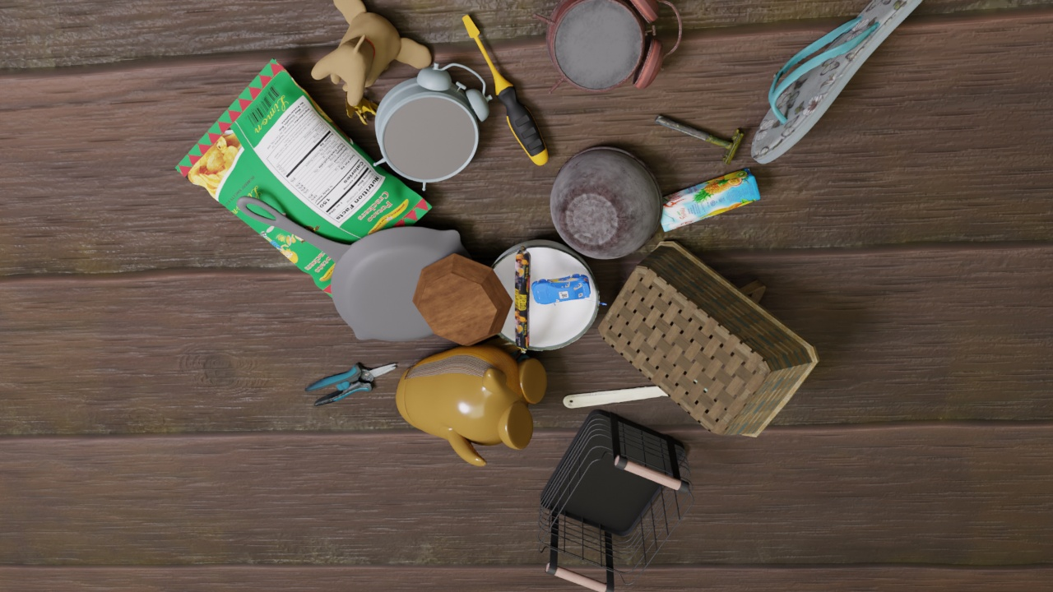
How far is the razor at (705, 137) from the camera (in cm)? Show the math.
Edges: (657, 115), (732, 159)
Actual size parallel to the image plane: about 10.6 cm
Apparent size = sqrt((732 - 657)^2 + (159 - 115)^2) = 87 px
Focal length: about 750 px
Depth = focal length * actual size / apparent size = 750 * 10.6 / 87 = 91.4 cm
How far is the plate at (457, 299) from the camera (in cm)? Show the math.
Edges: (418, 279), (506, 318)
Actual size parallel to the image plane: about 12.4 cm
Apparent size = sqrt((506 - 418)^2 + (318 - 279)^2) = 96 px
Depth = focal length * actual size / apparent size = 750 * 12.4 / 96 = 96.9 cm
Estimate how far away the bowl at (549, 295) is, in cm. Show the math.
Edges: (545, 239), (545, 350)
Actual size parallel to the image plane: about 14.8 cm
Apparent size = 350 - 239 = 111 px
Depth = focal length * actual size / apparent size = 750 * 14.8 / 111 = 100.0 cm
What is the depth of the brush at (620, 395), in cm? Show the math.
Edges: (562, 402), (664, 391)
Actual size parallel to the image plane: about 15.1 cm
Apparent size = sqrt((664 - 562)^2 + (402 - 391)^2) = 103 px
Depth = focal length * actual size / apparent size = 750 * 15.1 / 103 = 110.0 cm
